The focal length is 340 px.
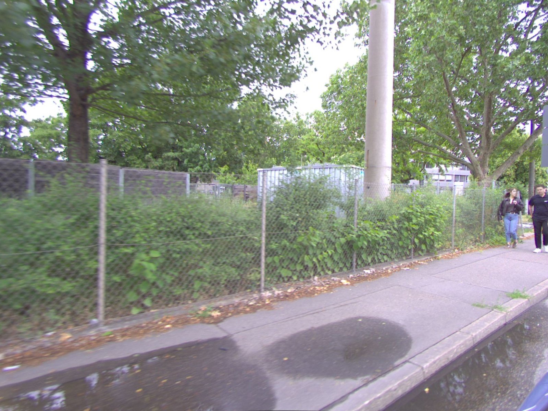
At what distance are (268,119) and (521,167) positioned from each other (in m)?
61.9

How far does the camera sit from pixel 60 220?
329 cm

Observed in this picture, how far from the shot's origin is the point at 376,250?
6369 millimetres

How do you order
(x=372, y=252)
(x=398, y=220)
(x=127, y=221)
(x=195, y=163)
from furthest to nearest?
1. (x=195, y=163)
2. (x=398, y=220)
3. (x=372, y=252)
4. (x=127, y=221)

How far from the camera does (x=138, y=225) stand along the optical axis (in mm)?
3612

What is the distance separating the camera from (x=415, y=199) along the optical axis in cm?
723

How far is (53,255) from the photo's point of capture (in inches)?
132

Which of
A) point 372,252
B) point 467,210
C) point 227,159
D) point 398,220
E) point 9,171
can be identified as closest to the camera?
point 372,252

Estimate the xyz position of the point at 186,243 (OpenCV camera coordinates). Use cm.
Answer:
(-102, 43, 403)

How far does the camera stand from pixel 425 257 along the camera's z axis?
7281 millimetres

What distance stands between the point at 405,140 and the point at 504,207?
50.3 feet

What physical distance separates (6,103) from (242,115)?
4.01 meters

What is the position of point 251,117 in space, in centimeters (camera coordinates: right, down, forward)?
(-30, -115, 461)

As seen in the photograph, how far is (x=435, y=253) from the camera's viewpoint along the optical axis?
7584 millimetres

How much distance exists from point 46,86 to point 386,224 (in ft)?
18.7

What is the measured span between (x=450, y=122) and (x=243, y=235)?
87.1 feet

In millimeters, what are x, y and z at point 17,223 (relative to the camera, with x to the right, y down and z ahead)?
(-2311, 152, 3162)

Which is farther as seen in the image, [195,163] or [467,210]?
[195,163]

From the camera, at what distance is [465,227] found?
9.47 m

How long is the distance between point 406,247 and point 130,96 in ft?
19.2

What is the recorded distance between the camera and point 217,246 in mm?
4657

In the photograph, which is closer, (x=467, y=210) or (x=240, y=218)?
(x=240, y=218)
